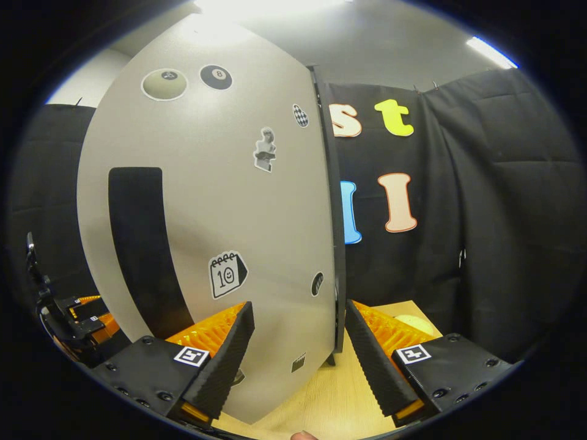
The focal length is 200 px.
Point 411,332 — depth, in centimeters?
about 7.6cm

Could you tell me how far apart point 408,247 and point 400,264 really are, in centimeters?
about 10.3cm

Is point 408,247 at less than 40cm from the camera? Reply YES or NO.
NO

